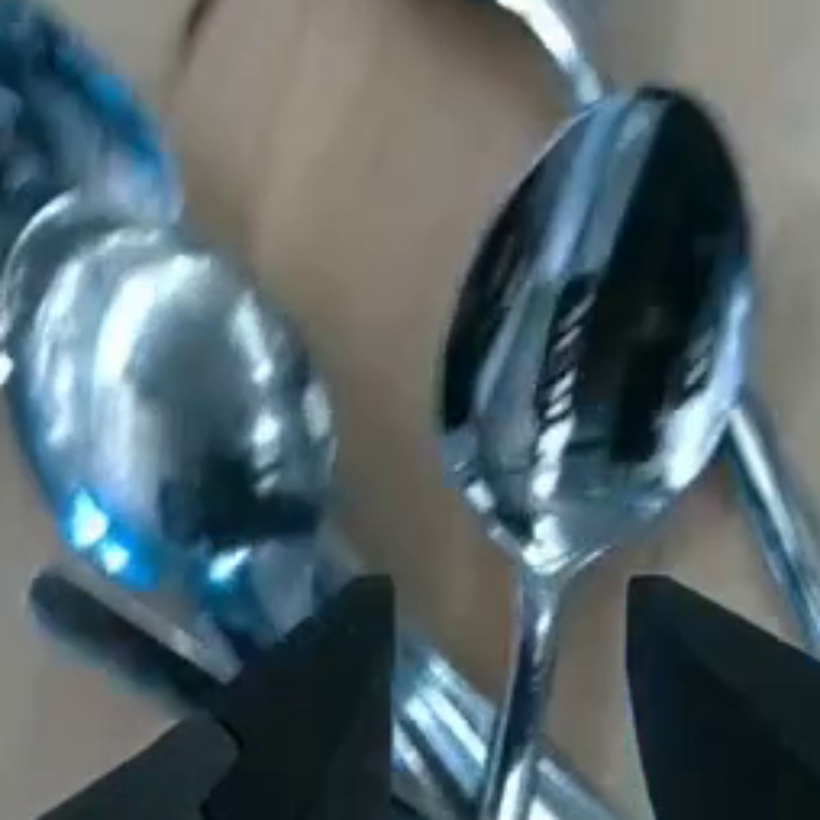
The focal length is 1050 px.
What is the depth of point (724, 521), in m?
0.153
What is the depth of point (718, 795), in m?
0.080
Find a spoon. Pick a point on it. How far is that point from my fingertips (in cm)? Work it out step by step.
Where the fingertips would meet: pixel (521, 615), depth ≈ 11.0 cm
Spoon: pixel (592, 369), depth ≈ 12.5 cm
Forward = object depth − fingertip depth = 12.5 − 11.0 = 1.5 cm
Right of the fingertips ≈ 1.0 cm
Down from the fingertips ≈ -2.7 cm
Straight-line distance = √(forward² + right² + down²) = √(1.5² + 1.0² + (-2.7)²) = 3.2 cm
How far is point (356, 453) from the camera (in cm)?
15.1
